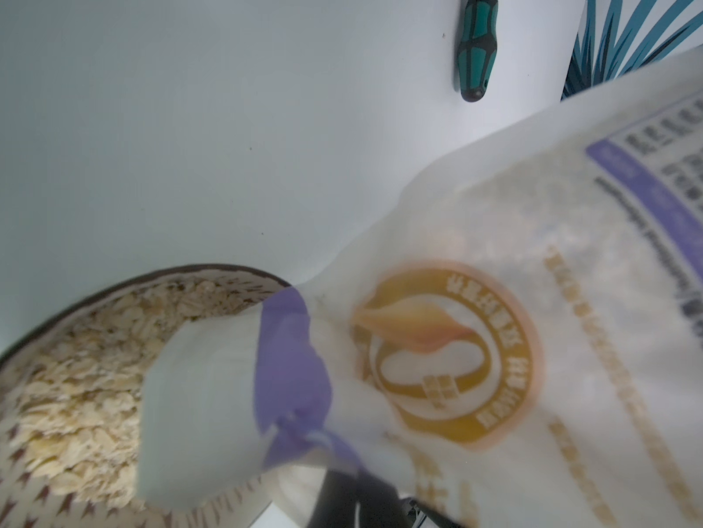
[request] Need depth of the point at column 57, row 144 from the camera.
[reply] ~99 mm.
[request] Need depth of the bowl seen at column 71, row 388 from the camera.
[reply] ~96 mm.
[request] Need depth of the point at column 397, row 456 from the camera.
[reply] ~69 mm.
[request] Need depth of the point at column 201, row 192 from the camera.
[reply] ~133 mm.
